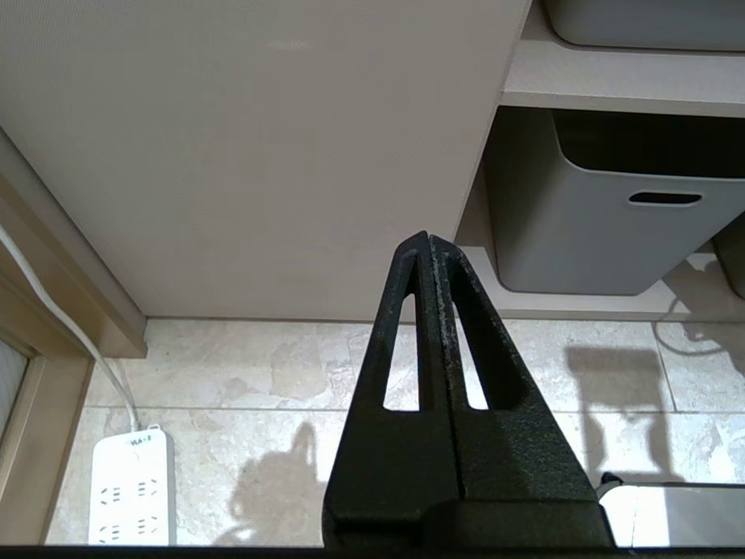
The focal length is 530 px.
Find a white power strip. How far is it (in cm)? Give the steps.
Pixel: (132, 476)
Edges: (91, 485), (171, 485)
Apparent size = 171 - 91 = 80 px
Physical size ≈ 10.3 cm
Depth = focal length × physical size / apparent size = 530 × 10.3 / 80 = 68.2 cm
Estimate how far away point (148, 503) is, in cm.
67.0
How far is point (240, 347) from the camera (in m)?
0.800
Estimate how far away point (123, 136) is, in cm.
45.5
